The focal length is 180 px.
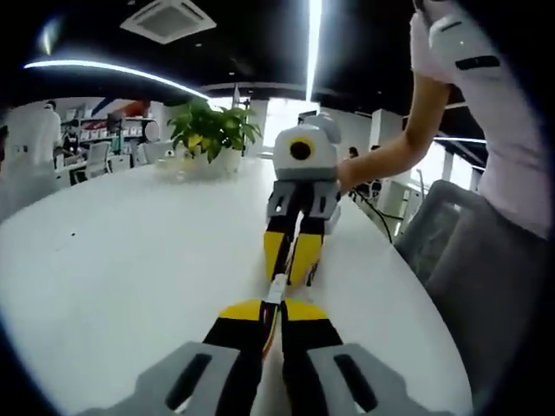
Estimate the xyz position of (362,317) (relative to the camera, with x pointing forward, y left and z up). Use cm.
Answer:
(15.2, -8.9, -10.5)

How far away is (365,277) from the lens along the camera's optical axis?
216 mm

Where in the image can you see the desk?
(113, 252)

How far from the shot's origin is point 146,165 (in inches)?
36.97

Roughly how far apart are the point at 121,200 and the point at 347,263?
21.32 inches

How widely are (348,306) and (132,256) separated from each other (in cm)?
27.4

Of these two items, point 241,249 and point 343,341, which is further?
point 241,249

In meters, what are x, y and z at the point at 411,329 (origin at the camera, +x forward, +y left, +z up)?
(0.126, -0.146, -0.123)

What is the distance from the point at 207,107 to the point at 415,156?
668 millimetres

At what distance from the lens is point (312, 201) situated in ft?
0.689

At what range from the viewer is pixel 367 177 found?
0.299 meters

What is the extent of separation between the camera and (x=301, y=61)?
2.775 metres

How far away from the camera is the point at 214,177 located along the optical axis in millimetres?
674

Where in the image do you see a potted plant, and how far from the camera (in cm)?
(212, 130), 57.2 cm

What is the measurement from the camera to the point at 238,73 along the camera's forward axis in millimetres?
3613

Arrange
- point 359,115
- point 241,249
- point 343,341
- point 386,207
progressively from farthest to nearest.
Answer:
1. point 359,115
2. point 386,207
3. point 241,249
4. point 343,341

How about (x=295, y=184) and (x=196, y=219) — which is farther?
(x=196, y=219)

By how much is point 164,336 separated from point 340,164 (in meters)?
0.322

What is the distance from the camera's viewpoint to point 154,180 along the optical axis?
0.586m
